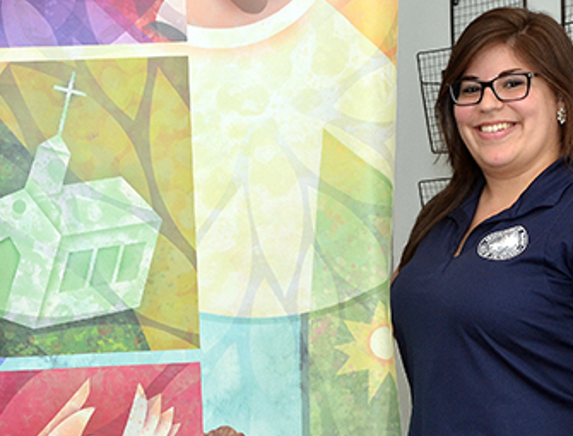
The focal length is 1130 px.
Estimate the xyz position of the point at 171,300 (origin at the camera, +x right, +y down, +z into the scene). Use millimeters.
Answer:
(-162, 116, 1582)

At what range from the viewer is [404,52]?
3083 mm

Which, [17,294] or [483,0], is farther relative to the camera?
[483,0]

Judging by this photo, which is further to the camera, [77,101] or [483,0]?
[483,0]

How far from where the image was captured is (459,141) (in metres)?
1.69

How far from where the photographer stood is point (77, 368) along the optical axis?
1551 mm

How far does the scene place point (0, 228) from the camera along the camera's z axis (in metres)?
1.55

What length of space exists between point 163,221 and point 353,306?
0.99 feet

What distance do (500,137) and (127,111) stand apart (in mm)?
517

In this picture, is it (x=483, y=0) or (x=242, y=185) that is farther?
(x=483, y=0)

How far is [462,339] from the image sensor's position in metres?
1.51

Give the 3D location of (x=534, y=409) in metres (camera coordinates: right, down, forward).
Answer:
(0.32, 0.25, 1.47)

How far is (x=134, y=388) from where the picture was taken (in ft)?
5.14

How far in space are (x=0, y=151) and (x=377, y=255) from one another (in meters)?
0.56

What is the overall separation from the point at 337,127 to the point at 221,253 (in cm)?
25

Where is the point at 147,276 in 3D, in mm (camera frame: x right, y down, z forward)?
(-196, 82, 1578)

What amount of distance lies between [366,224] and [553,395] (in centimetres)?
36

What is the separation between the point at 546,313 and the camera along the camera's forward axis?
1461 millimetres

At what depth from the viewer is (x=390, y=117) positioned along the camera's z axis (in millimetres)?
1668

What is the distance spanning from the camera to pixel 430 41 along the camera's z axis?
2.98 metres

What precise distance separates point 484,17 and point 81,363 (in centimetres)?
74
